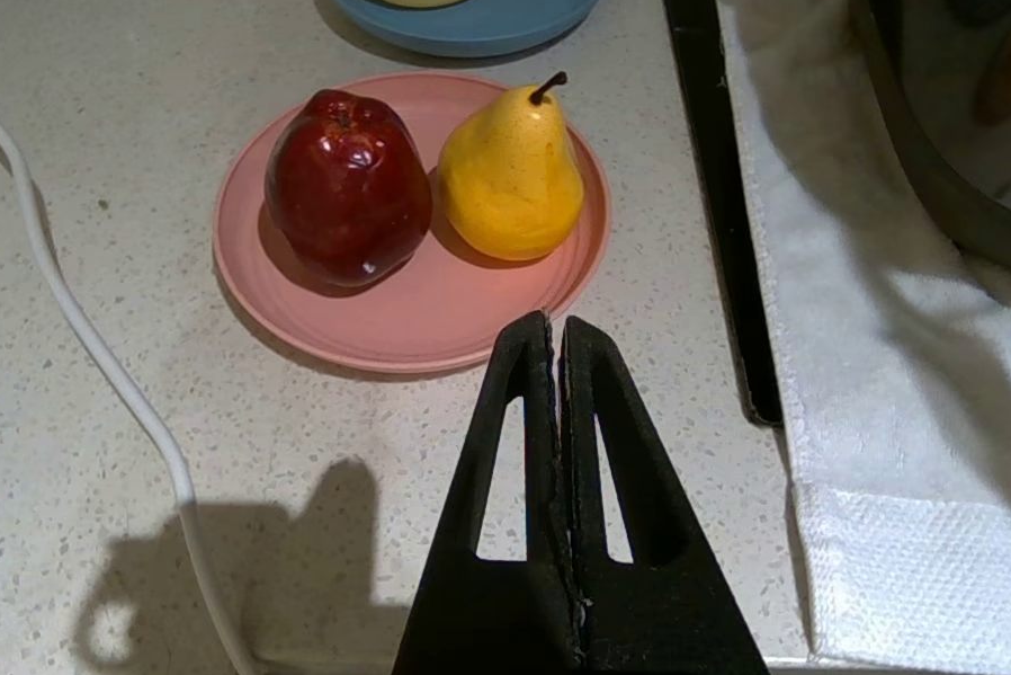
how wide the apple located at (345, 181) is? In cm, please.
=> 6.8 cm.
Distance of the white cloth located at (985, 388) from the lens? In cm, please.
=> 32.3 cm.
